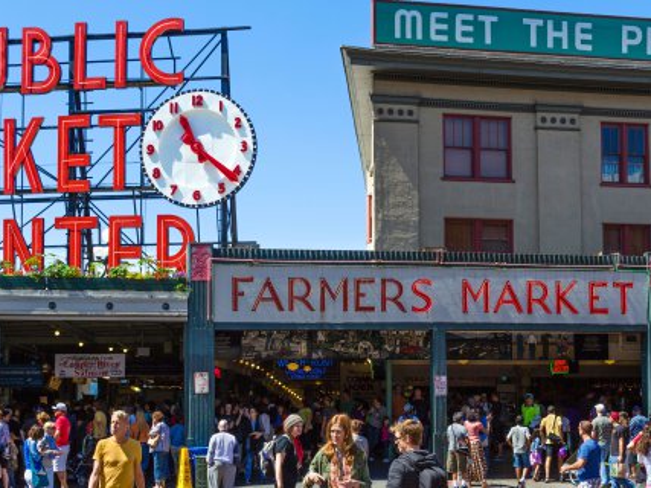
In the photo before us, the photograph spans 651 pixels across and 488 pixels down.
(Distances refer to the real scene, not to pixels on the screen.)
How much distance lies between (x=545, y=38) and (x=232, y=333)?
10992 mm

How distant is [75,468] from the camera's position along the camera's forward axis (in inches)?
1139

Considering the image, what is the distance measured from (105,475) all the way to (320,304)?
15.3 metres

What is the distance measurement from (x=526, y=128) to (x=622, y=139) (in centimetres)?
260

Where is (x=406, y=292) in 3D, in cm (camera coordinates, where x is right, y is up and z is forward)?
(182, -108, 2922)

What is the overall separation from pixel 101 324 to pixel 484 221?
9.97 metres

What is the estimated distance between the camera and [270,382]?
4268 centimetres

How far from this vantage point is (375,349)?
1197 inches

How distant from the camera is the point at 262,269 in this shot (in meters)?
28.7

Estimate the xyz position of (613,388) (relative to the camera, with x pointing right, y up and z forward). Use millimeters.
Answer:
(8100, -4053, 36730)

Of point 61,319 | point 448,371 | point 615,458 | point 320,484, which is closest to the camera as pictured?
point 320,484

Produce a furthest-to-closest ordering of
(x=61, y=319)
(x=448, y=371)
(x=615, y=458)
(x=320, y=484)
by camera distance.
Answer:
(x=448, y=371), (x=61, y=319), (x=615, y=458), (x=320, y=484)

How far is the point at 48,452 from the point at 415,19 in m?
15.1

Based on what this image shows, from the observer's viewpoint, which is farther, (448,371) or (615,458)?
(448,371)

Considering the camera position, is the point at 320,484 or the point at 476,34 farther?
the point at 476,34

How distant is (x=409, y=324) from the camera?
95.6 ft

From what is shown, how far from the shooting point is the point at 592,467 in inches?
809

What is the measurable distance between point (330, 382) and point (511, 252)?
9.78 meters

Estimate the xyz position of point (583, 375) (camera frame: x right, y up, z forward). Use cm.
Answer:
(734, -376, 3717)

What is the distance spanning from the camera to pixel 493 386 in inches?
1492

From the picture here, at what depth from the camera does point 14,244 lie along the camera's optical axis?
116 feet

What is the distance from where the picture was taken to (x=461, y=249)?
3288 cm

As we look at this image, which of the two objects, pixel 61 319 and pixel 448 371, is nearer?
pixel 61 319
